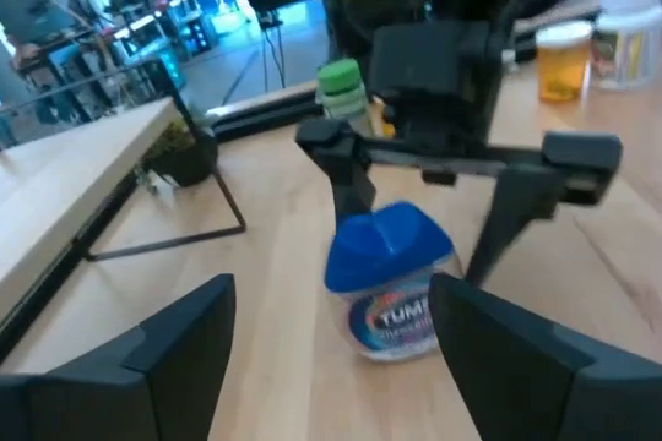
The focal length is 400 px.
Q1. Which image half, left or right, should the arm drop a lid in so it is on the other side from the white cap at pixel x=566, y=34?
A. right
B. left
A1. B

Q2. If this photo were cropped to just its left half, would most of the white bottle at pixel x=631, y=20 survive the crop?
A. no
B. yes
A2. A

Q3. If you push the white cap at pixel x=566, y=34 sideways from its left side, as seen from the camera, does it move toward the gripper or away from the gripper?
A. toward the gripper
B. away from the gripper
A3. B

